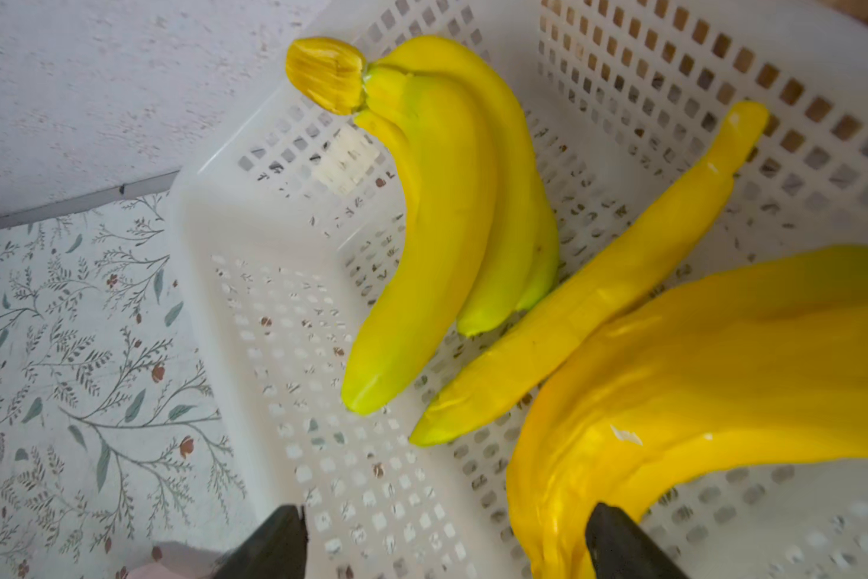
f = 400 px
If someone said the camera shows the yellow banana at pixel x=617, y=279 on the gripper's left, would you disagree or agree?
disagree
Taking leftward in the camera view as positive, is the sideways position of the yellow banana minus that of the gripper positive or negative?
negative
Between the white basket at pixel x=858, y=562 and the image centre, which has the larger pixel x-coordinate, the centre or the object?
the object
